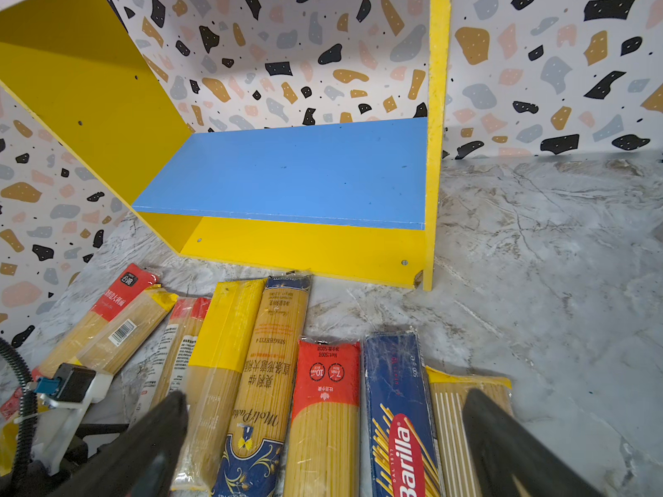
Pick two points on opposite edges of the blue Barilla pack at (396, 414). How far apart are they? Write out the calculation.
True span ≈ 6.7 cm
Endpoints: (369, 417), (431, 412)
Span in pixels = √((431 − 369)² + (417 − 412)²) = 62 px
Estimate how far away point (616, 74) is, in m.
0.420
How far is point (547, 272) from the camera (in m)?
0.388
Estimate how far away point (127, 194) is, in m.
0.485
